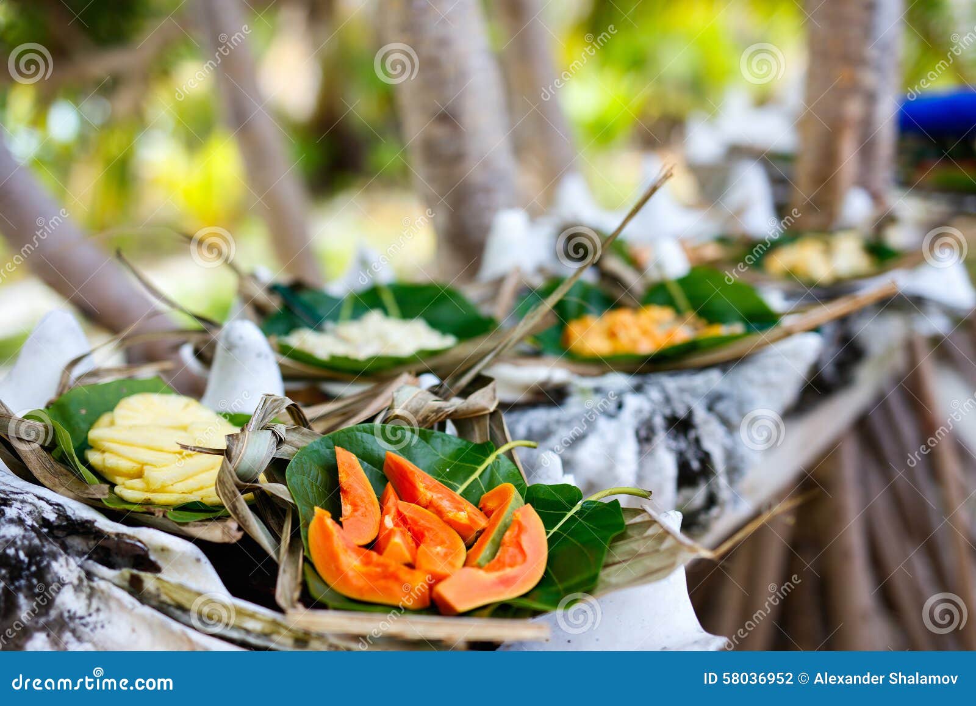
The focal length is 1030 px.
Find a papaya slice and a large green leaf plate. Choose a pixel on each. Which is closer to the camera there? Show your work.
Papaya slice: pixel (363, 569), depth ≈ 80.1 cm
Large green leaf plate: pixel (471, 482), depth ≈ 93.3 cm
Comparison: 80.1 < 93.3
Closer: papaya slice
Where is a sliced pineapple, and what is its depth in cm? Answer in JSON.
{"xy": [159, 449], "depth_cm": 93.7}
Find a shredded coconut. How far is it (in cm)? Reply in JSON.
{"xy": [369, 337], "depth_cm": 130.5}
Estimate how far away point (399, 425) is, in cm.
95.4
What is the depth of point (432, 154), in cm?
177.4
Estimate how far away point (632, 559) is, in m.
0.836
